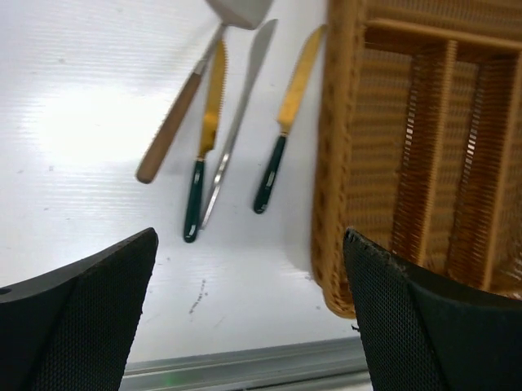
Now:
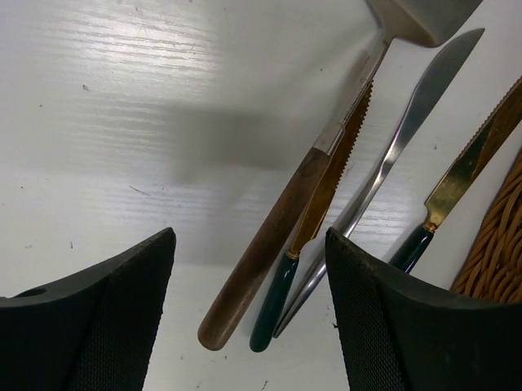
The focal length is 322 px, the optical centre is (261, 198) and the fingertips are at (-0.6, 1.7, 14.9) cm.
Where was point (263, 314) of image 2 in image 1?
[187, 210]
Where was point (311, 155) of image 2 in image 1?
[191, 76]
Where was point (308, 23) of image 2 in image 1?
[179, 21]
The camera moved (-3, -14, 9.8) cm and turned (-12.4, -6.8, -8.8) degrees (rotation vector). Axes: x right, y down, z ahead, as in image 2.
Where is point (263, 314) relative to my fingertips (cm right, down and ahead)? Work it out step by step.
Same point in image 1: (187, 210)
Lens distortion: small
Without the rotation = (187, 210) rotated by (12.4, 6.8, 8.8) degrees = (230, 132)
Disparity in y = 132 - 314 = -182 px
Pixels from centre = 132 - 198 = -66 px
Depth = (focal length * move down - pixels from centre * move ahead) / disparity = (322 * (-14) - (-66) * 9.8) / (-182) = (-4508 - (-646.8)) / (-182) = -3861.2 / (-182) = 21.2 cm
Right of the camera = (x - centre x) * depth / focal length = (263 - 261) * 21.2 / 322 = 0.1 cm
Down from the camera = (y - centre y) * depth / focal length = (314 - 198) * 21.2 / 322 = 7.6 cm
From the fingertips = (right, down, depth) - fingertips = (0.1, 7.6, 21.2) - (-0.6, 1.7, 14.9) = (0.7, 5.9, 6.3) cm
Between the fingers? no
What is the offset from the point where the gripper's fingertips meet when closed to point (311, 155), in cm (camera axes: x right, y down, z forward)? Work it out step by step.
Same point in image 1: (191, 76)
Lens distortion: small
Without the rotation = (191, 76) rotated by (12.4, 6.8, 8.8) degrees = (251, -17)
Disparity in y = -17 - 155 = -172 px
Pixels from centre = -17 - 198 = -215 px
Depth = (focal length * move down - pixels from centre * move ahead) / disparity = (322 * (-14) - (-215) * 9.8) / (-172) = (-4508 - (-2107)) / (-172) = -2401 / (-172) = 14.0 cm
Right of the camera = (x - centre x) * depth / focal length = (311 - 261) * 14.0 / 322 = 2.2 cm
Down from the camera = (y - centre y) * depth / focal length = (155 - 198) * 14.0 / 322 = -1.9 cm
From the fingertips = (right, down, depth) - fingertips = (2.2, -1.9, 14.0) - (-0.6, 1.7, 14.9) = (2.8, -3.6, -0.9) cm
Between the fingers? no
